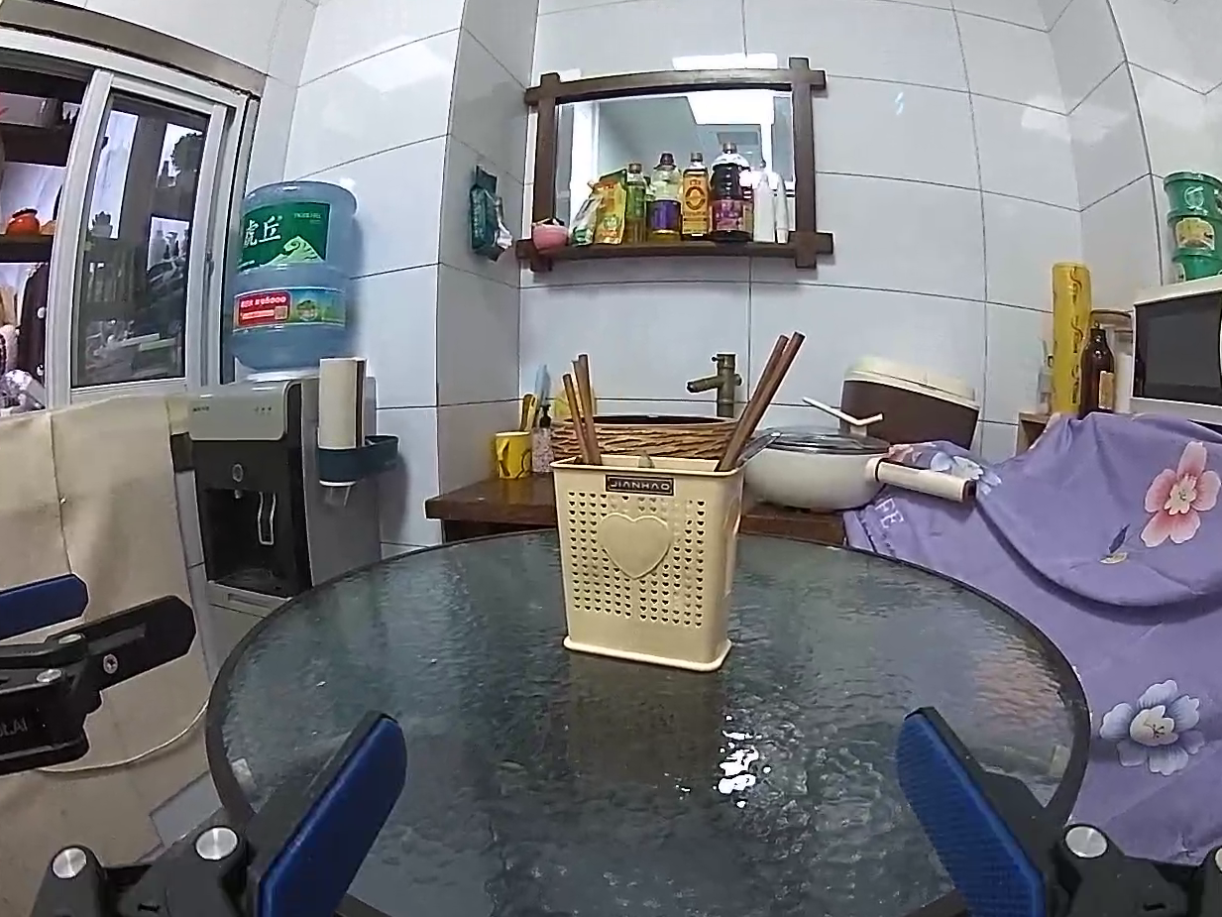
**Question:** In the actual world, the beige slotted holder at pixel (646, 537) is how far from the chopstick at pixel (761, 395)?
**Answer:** 13.5 centimeters or so.

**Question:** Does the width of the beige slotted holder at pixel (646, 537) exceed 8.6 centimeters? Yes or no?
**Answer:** yes

